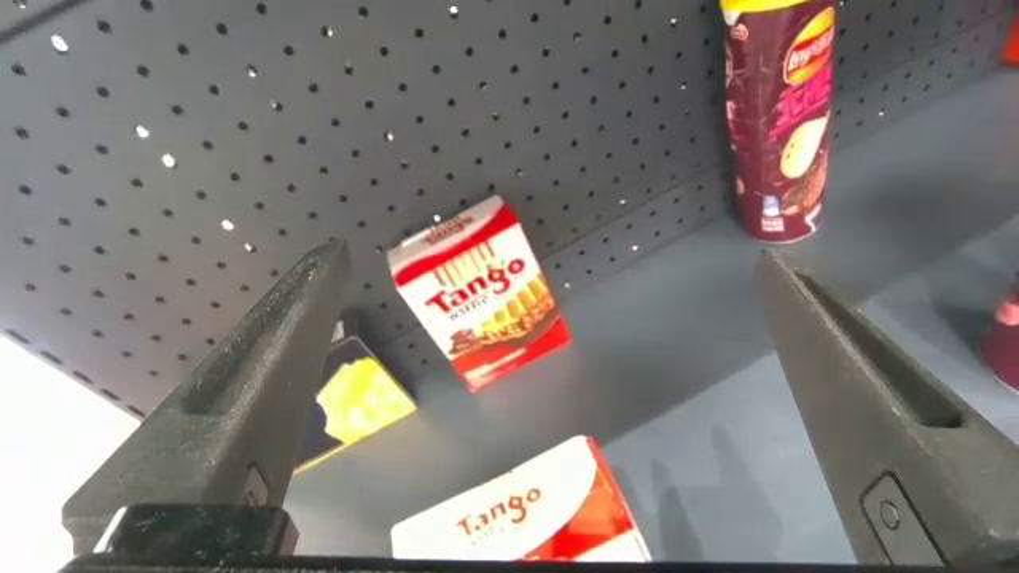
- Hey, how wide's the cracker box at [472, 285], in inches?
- roughly 3.8 inches
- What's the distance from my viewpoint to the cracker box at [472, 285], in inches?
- roughly 14.8 inches
